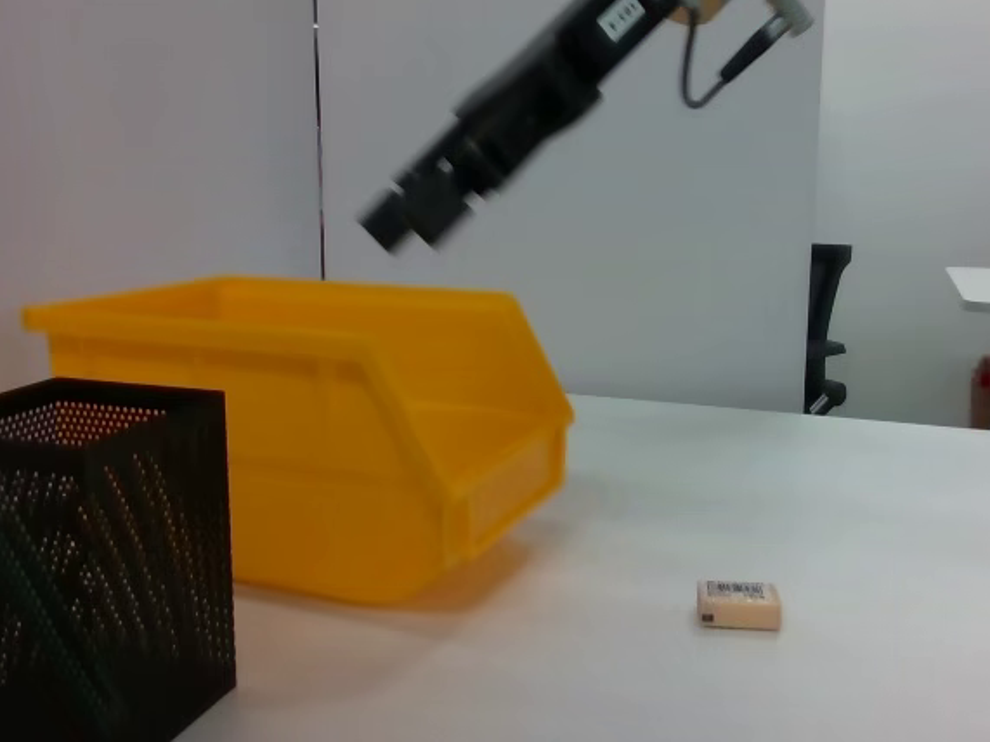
Does a leftward nudge carry the pen holder at column 94, row 569 toward the centre or away from the centre of the image?

away from the centre

If the robot turns its camera a little to the right, does the eraser move toward the middle of the view?

yes

Which of the image's two halves, left or right, should you print if you want the eraser in the print?

right

